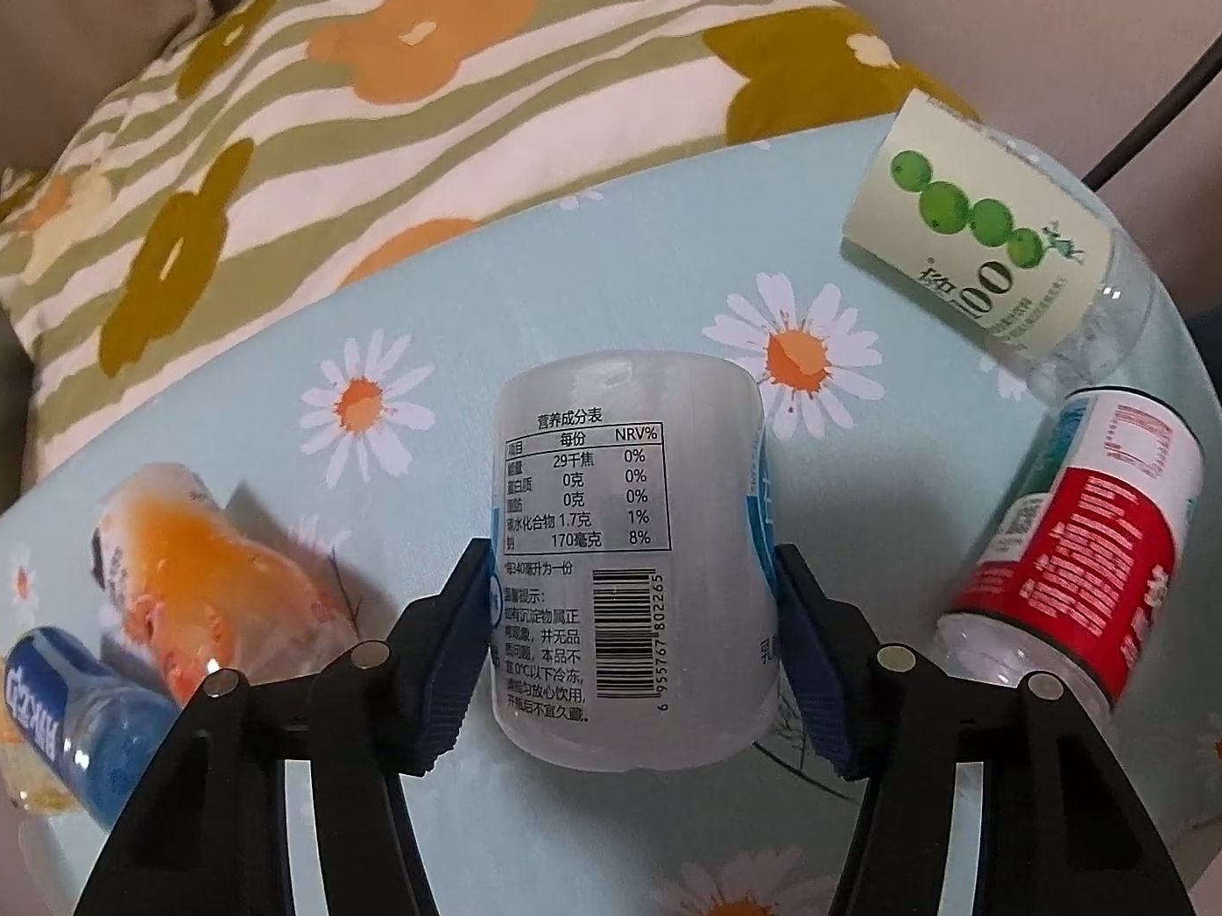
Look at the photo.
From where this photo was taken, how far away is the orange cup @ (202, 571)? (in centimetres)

10.1 cm

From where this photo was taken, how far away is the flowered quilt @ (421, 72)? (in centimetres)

48.6 cm

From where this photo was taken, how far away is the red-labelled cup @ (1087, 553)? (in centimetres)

9.6 cm

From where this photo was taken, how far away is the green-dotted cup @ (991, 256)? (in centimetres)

13.3 cm

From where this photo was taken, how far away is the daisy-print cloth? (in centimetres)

12.0 cm

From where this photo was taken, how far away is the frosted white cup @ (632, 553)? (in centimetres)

8.5 cm

